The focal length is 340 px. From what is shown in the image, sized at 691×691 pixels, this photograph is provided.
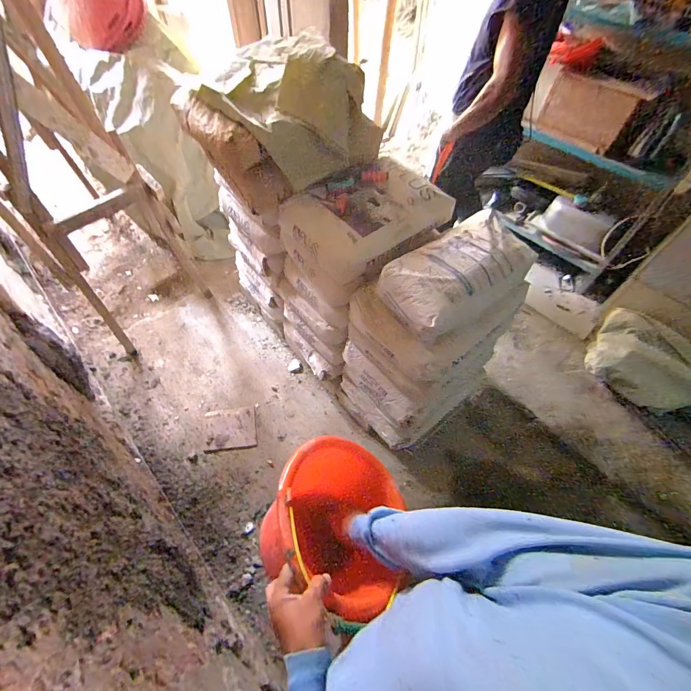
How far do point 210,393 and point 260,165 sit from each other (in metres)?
1.042

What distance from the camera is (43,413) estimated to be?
35.64 inches

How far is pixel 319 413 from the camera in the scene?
5.141 feet

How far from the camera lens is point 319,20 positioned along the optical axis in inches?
54.60

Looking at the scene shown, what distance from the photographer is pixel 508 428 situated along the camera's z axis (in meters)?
1.449

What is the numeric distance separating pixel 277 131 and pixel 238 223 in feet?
1.570

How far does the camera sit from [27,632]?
0.438 metres

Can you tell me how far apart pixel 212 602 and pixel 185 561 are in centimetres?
15.4

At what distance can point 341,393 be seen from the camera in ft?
4.941

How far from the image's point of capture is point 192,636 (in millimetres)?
837

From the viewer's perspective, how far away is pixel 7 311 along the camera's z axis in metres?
1.170

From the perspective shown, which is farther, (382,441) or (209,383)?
(209,383)

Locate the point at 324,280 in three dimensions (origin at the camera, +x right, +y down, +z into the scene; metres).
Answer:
(-0.072, -0.221, 1.153)

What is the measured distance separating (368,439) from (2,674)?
121.3 cm

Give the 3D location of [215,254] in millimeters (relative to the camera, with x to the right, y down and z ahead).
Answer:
(-829, -581, 2167)

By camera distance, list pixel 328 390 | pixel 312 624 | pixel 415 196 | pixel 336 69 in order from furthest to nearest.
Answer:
pixel 328 390 > pixel 415 196 > pixel 336 69 > pixel 312 624

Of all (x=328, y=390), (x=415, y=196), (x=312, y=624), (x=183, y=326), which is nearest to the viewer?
(x=312, y=624)

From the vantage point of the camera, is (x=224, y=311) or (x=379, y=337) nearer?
(x=379, y=337)

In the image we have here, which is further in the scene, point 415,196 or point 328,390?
point 328,390

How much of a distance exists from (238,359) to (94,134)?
1018 mm

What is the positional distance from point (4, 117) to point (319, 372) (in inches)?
51.26

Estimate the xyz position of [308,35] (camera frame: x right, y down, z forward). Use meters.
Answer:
(-0.117, -0.978, 1.070)

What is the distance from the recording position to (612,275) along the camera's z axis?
1.816 meters
